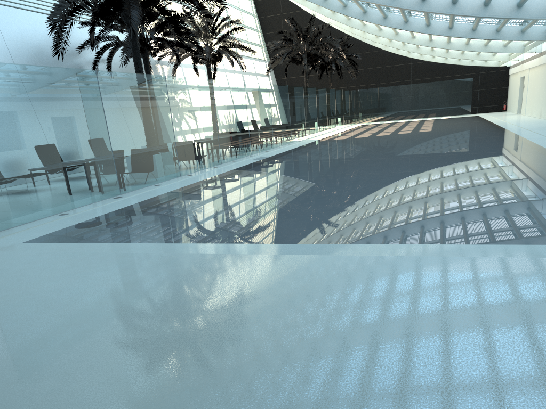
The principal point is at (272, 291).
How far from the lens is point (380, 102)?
1493 inches

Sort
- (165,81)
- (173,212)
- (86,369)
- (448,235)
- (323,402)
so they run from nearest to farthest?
(323,402), (86,369), (448,235), (173,212), (165,81)

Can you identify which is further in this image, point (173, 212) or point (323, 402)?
point (173, 212)

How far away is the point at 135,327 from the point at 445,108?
39.0 metres

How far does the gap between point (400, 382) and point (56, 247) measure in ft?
18.3

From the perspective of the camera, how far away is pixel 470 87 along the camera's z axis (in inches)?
1401

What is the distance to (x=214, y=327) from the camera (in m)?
3.51

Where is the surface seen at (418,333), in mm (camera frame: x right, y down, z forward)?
(977, 288, 3127)

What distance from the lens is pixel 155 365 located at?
304 cm

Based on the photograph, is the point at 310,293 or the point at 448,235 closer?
the point at 310,293

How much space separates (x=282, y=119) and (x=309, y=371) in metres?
20.8

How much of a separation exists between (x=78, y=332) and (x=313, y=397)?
207cm

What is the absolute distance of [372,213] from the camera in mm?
6858

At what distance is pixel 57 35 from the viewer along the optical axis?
1239 centimetres

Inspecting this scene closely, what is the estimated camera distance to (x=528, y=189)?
24.6 ft

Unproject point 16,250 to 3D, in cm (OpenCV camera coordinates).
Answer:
(-363, -58, 658)

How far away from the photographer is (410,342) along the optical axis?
9.90 feet

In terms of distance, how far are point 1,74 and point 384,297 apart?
7.69 m

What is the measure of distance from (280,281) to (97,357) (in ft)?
5.86

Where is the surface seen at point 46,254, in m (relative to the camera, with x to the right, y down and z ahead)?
(-2.95, -0.47, 6.07)

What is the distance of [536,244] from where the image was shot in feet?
15.9

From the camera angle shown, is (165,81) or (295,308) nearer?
(295,308)

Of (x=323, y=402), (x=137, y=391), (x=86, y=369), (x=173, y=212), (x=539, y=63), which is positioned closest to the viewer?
(x=323, y=402)
